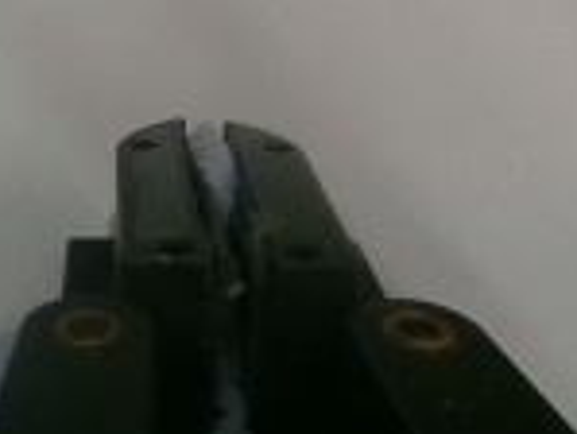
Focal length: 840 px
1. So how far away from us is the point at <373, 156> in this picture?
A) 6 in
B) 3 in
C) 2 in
A)
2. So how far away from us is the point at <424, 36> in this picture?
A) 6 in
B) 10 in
A)
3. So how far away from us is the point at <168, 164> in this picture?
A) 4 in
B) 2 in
A)
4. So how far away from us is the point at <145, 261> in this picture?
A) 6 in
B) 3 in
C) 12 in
B)
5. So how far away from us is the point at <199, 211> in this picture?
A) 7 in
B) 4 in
B)
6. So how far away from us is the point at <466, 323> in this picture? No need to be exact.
3 in.
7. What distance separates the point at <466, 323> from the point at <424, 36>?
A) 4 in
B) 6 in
A)
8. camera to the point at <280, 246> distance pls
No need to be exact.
3 in.
